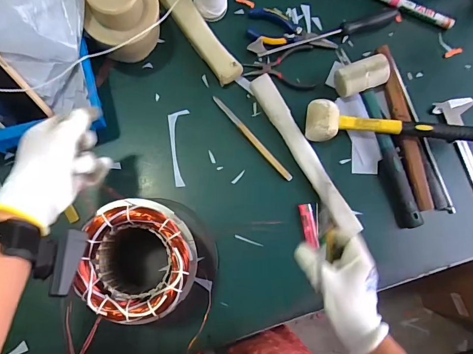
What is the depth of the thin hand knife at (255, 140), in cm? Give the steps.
Edge pixels: (212, 96), (290, 180)
True span across the view ≈ 18.7 cm
Apparent span = sqrt((290 - 212)^2 + (180 - 96)^2) = 115 px
Focal length ≈ 360 px
Distance = focal length * true span / apparent span = 360 * 18.7 / 115 = 58.5 cm
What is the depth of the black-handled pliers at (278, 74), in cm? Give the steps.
Edge pixels: (243, 65), (316, 85)
True span across the view ≈ 12.4 cm
Apparent span = sqrt((316 - 243)^2 + (85 - 65)^2) = 76 px
Distance = focal length * true span / apparent span = 360 * 12.4 / 76 = 58.7 cm
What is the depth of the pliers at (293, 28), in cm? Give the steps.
Edge pixels: (248, 11), (337, 35)
True span across the view ≈ 15.3 cm
Apparent span = sqrt((337 - 248)^2 + (35 - 11)^2) = 92 px
Distance = focal length * true span / apparent span = 360 * 15.3 / 92 = 59.9 cm
